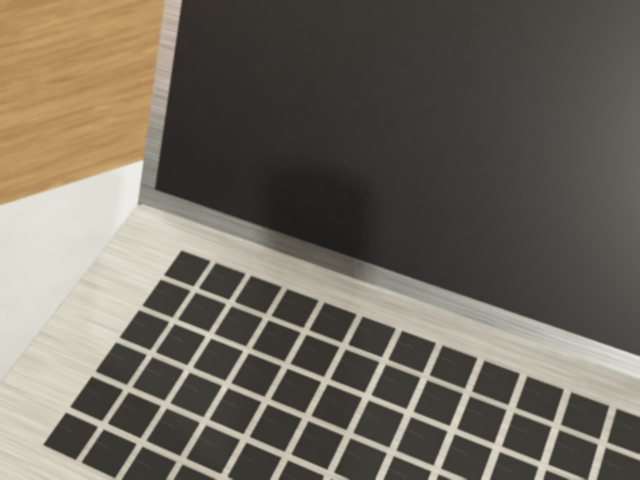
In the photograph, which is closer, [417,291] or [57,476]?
[57,476]

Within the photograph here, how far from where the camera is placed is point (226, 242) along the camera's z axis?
425 millimetres

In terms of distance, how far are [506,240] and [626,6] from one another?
105 mm

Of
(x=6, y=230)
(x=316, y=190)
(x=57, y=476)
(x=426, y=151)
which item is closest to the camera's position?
(x=57, y=476)

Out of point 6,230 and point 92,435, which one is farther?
point 6,230

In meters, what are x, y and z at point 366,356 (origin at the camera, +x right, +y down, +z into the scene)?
(0.020, 0.051, 0.382)

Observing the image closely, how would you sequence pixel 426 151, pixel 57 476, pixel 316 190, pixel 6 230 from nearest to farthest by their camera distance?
1. pixel 57 476
2. pixel 426 151
3. pixel 316 190
4. pixel 6 230

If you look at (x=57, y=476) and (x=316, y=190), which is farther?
(x=316, y=190)

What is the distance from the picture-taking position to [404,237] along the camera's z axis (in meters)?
0.393

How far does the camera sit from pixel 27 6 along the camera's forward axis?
67.94 inches

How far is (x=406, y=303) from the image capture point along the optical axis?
1.308ft

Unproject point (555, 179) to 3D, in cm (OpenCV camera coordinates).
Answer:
(9.7, -2.5, 36.1)

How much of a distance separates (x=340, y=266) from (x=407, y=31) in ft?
0.367

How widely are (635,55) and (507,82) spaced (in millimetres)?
50

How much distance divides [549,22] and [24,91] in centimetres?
137.9

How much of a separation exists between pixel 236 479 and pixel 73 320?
0.365ft

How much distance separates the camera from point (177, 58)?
413mm

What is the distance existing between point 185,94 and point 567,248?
18.9 centimetres

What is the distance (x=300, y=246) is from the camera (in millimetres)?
415

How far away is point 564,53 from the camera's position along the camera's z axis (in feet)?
1.139

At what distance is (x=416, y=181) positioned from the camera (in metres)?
0.384

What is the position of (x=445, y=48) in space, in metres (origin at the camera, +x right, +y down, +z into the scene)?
(0.052, -0.080, 0.364)

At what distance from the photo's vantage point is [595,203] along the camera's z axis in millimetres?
358
